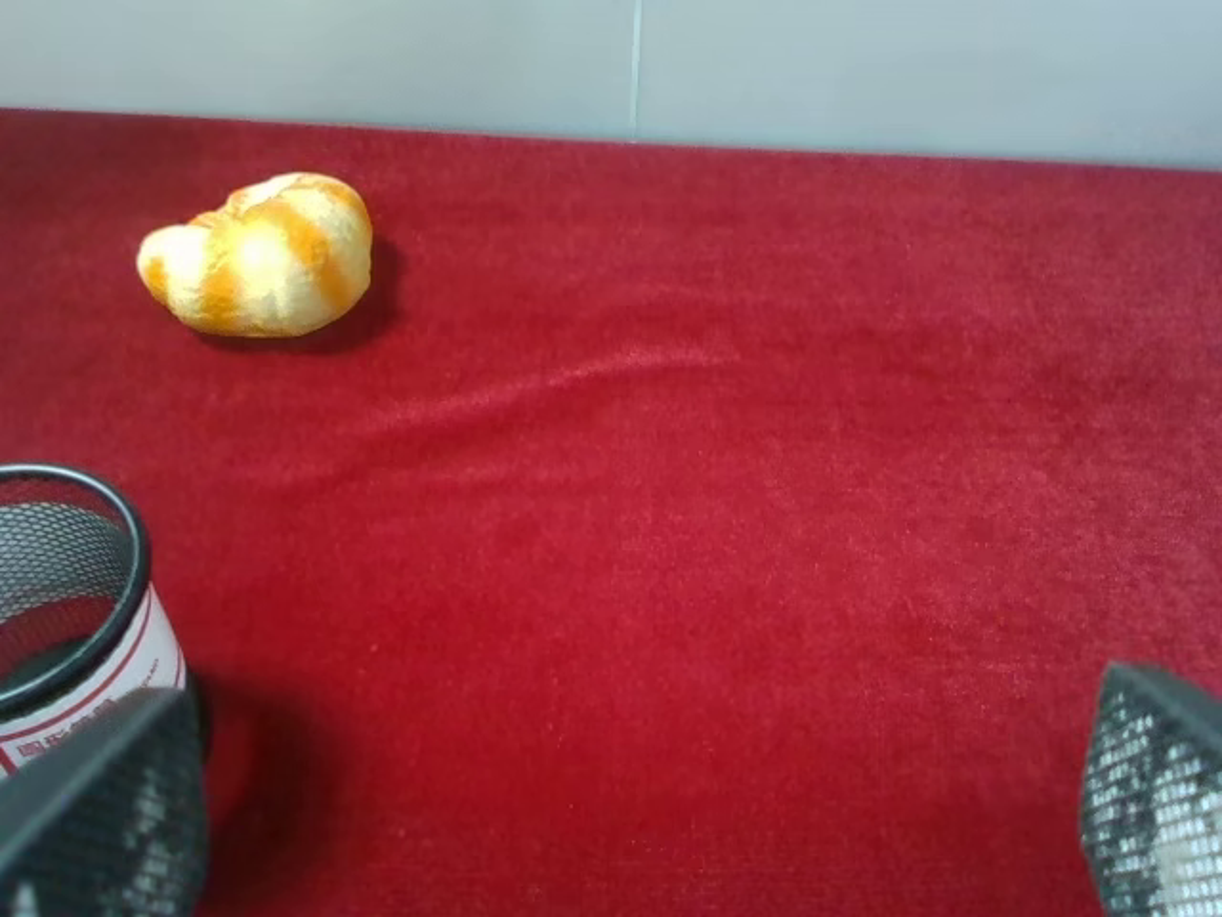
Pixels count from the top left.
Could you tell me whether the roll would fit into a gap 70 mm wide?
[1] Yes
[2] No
2
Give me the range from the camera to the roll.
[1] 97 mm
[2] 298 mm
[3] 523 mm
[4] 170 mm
3
